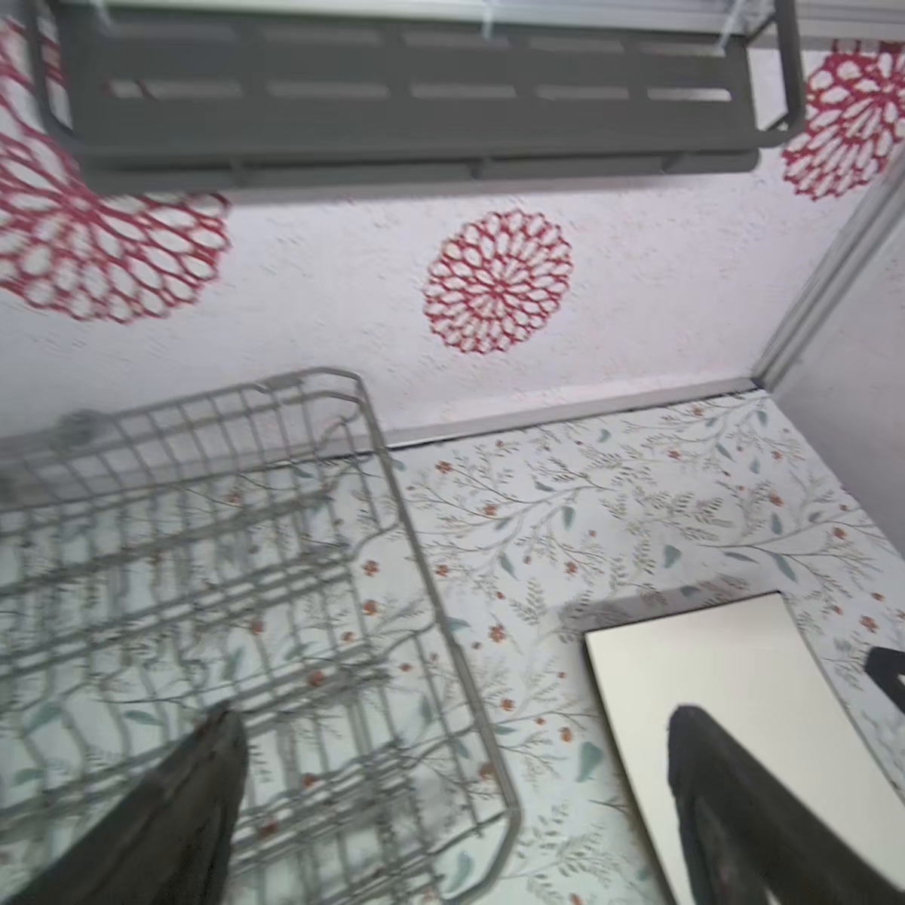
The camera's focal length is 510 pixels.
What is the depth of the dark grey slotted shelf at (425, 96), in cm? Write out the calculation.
Actual size ≈ 48.0 cm
Endpoints: (33, 96), (804, 96)
Size in the image = 804 - 33 = 771 px
Depth = focal length × actual size / size in the image = 510 × 48.0 / 771 = 31.8 cm
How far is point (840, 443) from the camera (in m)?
0.709
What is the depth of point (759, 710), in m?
0.451
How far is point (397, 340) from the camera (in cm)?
57.1
